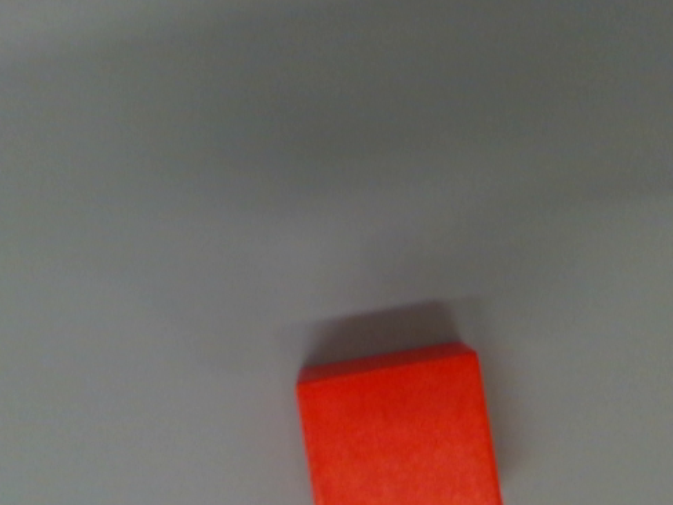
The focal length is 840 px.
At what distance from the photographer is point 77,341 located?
0.728 ft

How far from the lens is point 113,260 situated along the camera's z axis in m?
0.222

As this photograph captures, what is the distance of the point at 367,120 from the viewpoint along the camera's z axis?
0.735ft

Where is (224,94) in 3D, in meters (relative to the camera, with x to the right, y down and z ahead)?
(-0.030, -0.042, 0.223)

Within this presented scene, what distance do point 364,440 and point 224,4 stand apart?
118 millimetres

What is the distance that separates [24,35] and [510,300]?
0.145 m

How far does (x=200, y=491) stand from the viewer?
22.2cm

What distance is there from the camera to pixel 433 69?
22.4 cm

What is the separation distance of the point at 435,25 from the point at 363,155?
0.039 metres

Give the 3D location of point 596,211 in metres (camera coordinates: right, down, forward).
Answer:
(0.069, -0.011, 0.225)

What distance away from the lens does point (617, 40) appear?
0.738 feet

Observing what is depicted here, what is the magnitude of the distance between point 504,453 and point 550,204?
0.067 m

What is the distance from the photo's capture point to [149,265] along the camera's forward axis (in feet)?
0.731

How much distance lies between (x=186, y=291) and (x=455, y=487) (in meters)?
0.085

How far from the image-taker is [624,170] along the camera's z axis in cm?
22.5

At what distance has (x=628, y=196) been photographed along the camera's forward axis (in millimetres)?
225

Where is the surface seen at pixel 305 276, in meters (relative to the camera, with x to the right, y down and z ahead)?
(-0.008, 0.006, 0.224)

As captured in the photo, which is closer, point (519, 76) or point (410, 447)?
point (410, 447)

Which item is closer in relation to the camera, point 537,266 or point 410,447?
point 410,447

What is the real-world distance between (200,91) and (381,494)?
11.3 centimetres
